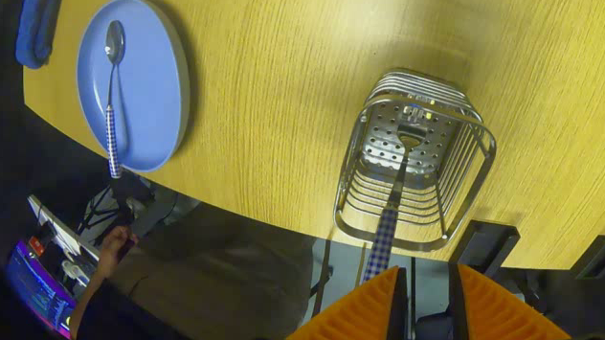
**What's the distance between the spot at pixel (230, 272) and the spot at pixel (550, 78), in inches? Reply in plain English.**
The spot at pixel (550, 78) lies at a distance from the spot at pixel (230, 272) of about 20.7 inches.

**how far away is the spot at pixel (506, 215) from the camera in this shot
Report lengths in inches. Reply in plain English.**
Seen from the camera, the spot at pixel (506, 215) lies at a depth of 10.4 inches.

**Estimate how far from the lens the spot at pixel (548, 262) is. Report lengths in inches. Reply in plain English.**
The spot at pixel (548, 262) sits 11.2 inches from the camera.

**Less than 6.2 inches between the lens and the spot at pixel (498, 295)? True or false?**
True.

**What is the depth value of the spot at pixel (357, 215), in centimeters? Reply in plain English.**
The camera sees the spot at pixel (357, 215) at a depth of 31.8 centimeters.

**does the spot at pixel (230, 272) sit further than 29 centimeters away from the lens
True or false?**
True.

